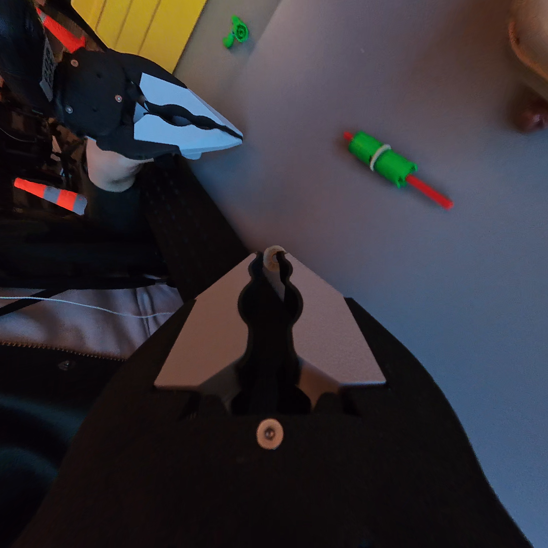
Of the spot at pixel [415, 2] and the spot at pixel [547, 266], which sits deeper in the scene?
The spot at pixel [415, 2]
Of the spot at pixel [155, 95] and the spot at pixel [402, 287], which sits deeper in the scene?
The spot at pixel [155, 95]
Of the spot at pixel [82, 32] and the spot at pixel [403, 255], which sits deeper in the scene?
The spot at pixel [82, 32]
Measure the spot at pixel [402, 287] to the spot at pixel [547, 266], straight line.
2.6 inches
What's the depth to the spot at pixel [494, 546]?
1.5 inches
Give an estimate of the distance between the spot at pixel [494, 546] and the spot at pixel [415, 2].
11.3 inches
